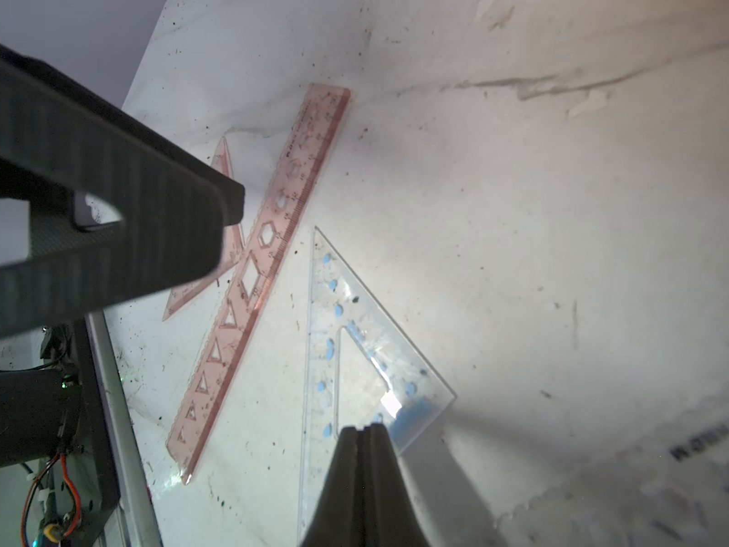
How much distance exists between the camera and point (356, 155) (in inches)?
5.42

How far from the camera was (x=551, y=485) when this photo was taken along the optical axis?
8.4 centimetres

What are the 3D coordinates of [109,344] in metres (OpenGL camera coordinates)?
(-0.210, -0.054, -0.249)

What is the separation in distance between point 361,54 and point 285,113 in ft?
0.167

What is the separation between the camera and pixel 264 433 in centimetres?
14.3

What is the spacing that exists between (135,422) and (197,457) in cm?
7.9

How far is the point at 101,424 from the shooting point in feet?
0.745

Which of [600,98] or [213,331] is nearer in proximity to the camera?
[600,98]

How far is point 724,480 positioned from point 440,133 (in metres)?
0.115

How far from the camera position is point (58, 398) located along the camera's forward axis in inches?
9.14

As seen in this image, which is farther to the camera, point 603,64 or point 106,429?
point 106,429

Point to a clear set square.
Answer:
(323,341)

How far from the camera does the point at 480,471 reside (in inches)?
3.68

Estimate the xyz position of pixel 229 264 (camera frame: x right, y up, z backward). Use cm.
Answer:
(-7.8, 0.5, -17.6)

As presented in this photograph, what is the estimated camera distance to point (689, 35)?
0.268ft

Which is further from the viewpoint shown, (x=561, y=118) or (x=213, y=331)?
(x=213, y=331)

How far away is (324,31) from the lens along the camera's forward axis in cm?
16.3

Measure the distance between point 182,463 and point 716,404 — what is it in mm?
219
